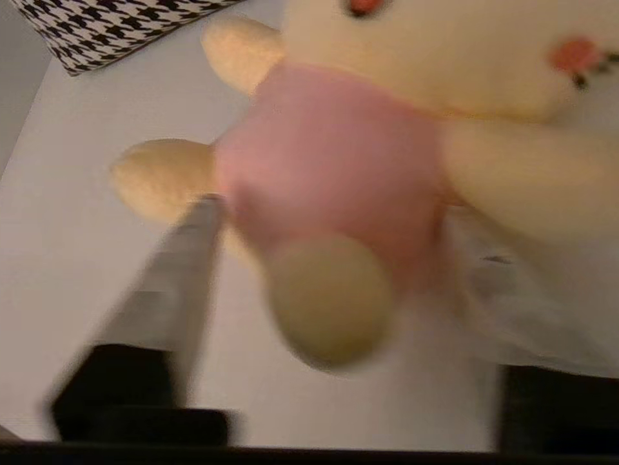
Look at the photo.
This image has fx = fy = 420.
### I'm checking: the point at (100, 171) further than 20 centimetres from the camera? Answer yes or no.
yes

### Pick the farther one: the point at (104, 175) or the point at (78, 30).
the point at (78, 30)

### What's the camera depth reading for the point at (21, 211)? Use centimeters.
approx. 34.3 centimetres

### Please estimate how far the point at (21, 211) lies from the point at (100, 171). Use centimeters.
approx. 11.3 centimetres

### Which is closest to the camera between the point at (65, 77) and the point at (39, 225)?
the point at (39, 225)

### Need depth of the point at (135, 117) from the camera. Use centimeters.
approx. 29.3 centimetres

